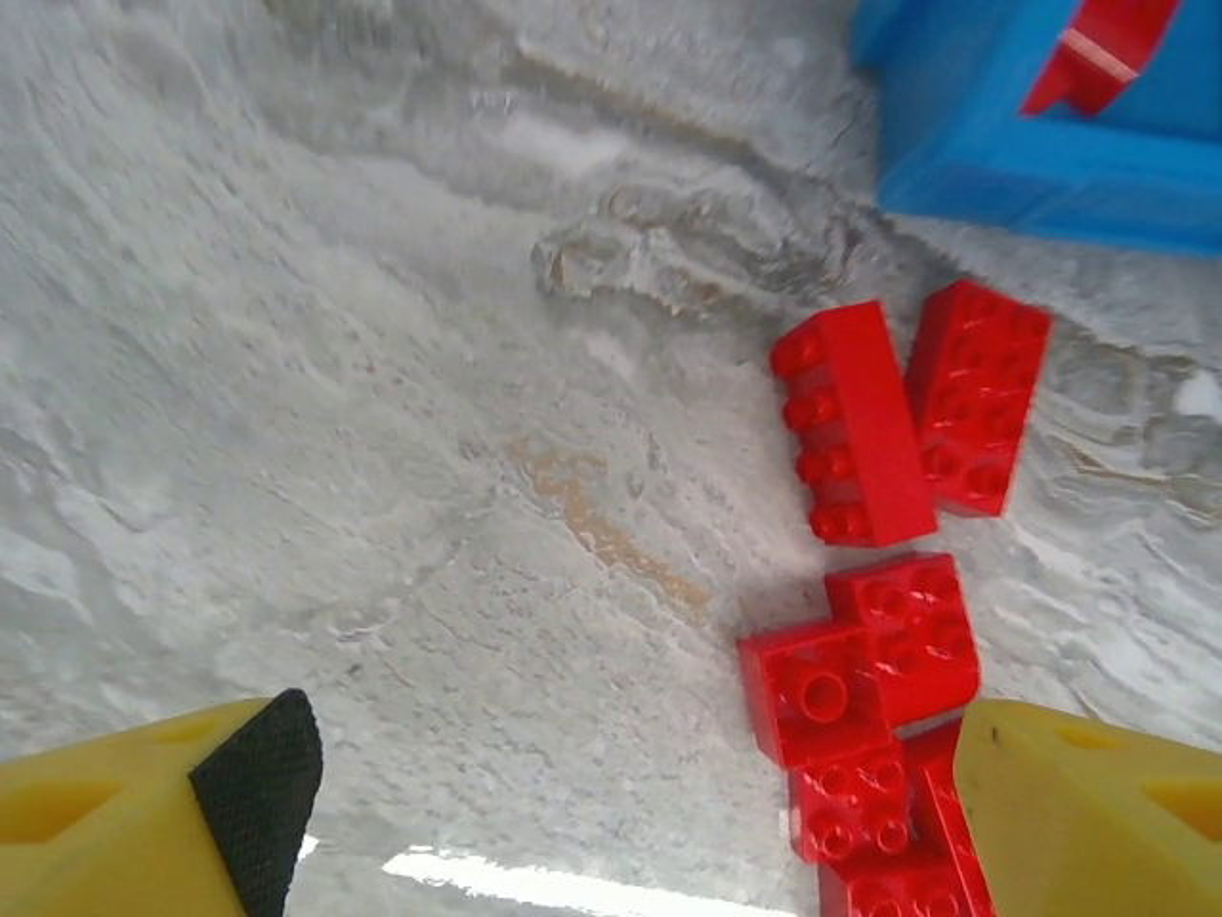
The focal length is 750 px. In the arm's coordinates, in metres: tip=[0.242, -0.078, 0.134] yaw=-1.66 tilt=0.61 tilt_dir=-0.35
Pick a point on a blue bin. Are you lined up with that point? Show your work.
Blue bin: at (1131, 176)
Spot straight below the gripper: (556, 646)
Error right in the picture ≈ 0.140 m
Error up in the picture ≈ 0.119 m
Picture right, in the arm's axes = (cos(yaw), sin(yaw)) = (cos(-1.66), sin(-1.66)) = (-0.089, -0.996)
Picture up, in the arm's axes = (-sin(yaw), cos(yaw)) = (0.996, -0.089)
Move = error right × picture right + error up × picture up = 0.140 × (-0.089, -0.996) + 0.119 × (0.996, -0.089) = (0.106, -0.150) m
New position = tip + move = (0.242, -0.078) + (0.106, -0.150) = (0.348, -0.228) m
Distance to move = √(0.106² + (-0.150)²) = 0.184 m
Lined up (within 0.02 m)? 0.184 ≥ 0.02, so no
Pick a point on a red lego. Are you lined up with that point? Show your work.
Red lego: at (846, 405)
Spot straight below the gripper: (556, 646)
Error right in the picture ≈ 0.072 m
Error up in the picture ≈ 0.063 m
Picture right, in the arm's axes = (cos(yaw), sin(yaw)) = (cos(-1.66), sin(-1.66)) = (-0.089, -0.996)
Picture up, in the arm's axes = (-sin(yaw), cos(yaw)) = (0.996, -0.089)
Move = error right × picture right + error up × picture up = 0.072 × (-0.089, -0.996) + 0.063 × (0.996, -0.089) = (0.056, -0.077) m
New position = tip + move = (0.242, -0.078) + (0.056, -0.077) = (0.298, -0.155) m
Distance to move = √(0.056² + (-0.077)²) = 0.095 m
Lined up (within 0.02 m)? 0.095 ≥ 0.02, so no
